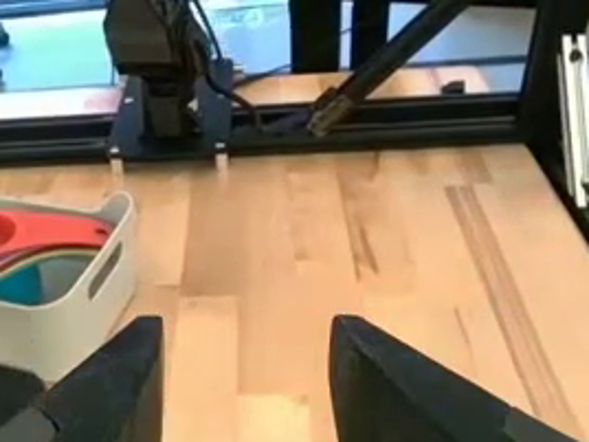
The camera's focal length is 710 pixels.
How far off is pixel column 258, row 60 from whoever took this picture in mm?
2712
Camera distance of pixel column 168, row 47 in mm?
631
What is the depth value of pixel column 280, row 302 in mm?
560
What's the length of the vector from pixel column 194, row 363 to pixel column 67, row 324 in mm?
100
What is the true 3D distance from pixel column 313, row 36 to pixel column 258, row 60 in mm?
1692
What's the distance from my viewpoint to pixel column 499, row 293 in mm?
572
which is deeper pixel column 194, row 363 or pixel column 313, row 36
pixel column 313, row 36
i need the depth for pixel column 67, row 324
(in mm)
454
